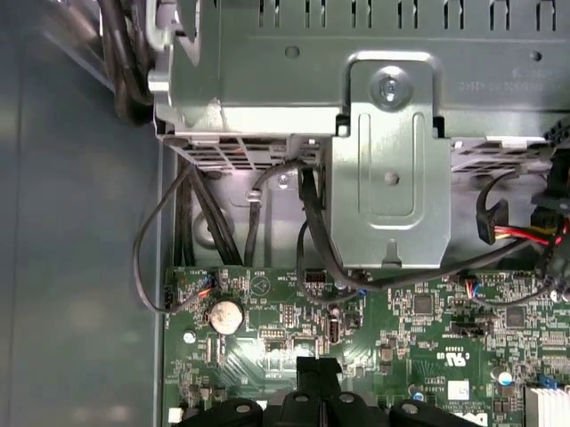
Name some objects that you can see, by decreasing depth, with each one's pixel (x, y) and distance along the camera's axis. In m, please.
- silver screw: [283, 180]; 0.233 m
- black cable: [217, 224]; 0.232 m
- silver screw: [555, 296]; 0.219 m
- black cable: [300, 272]; 0.219 m
- green circuit board: [427, 342]; 0.219 m
- silver screw: [189, 337]; 0.218 m
- black cable: [523, 301]; 0.215 m
- black cable: [289, 166]; 0.195 m
- black cable: [317, 228]; 0.148 m
- metal computer drive cage: [392, 98]; 0.142 m
- silver metal bracket: [388, 179]; 0.141 m
- silver screw: [391, 178]; 0.141 m
- black cable: [113, 18]; 0.114 m
- silver screw: [346, 398]; 0.110 m
- silver screw: [410, 408]; 0.098 m

